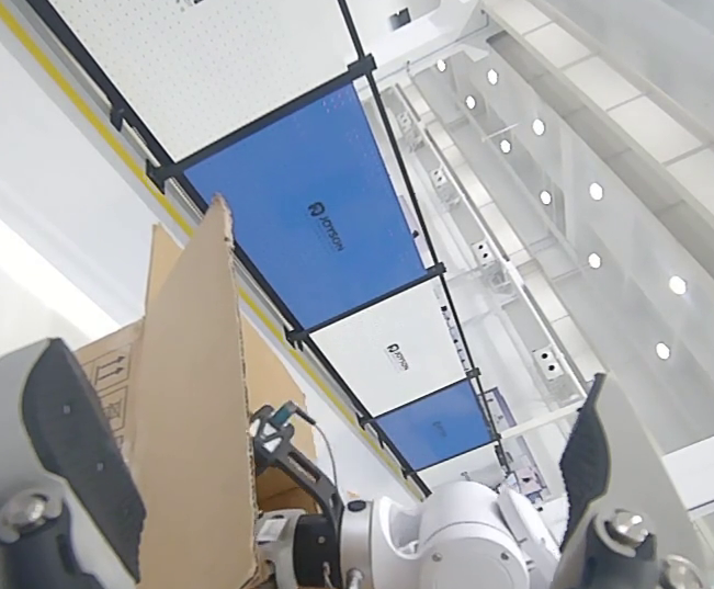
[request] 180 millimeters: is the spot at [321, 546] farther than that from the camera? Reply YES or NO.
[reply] YES
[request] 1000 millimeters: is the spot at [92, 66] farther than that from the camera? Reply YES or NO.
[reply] YES
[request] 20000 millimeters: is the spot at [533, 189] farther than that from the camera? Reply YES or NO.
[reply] NO
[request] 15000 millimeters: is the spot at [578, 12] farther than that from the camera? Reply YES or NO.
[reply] NO
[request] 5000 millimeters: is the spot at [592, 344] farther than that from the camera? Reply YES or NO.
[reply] YES
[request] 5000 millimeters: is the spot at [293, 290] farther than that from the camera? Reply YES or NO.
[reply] NO
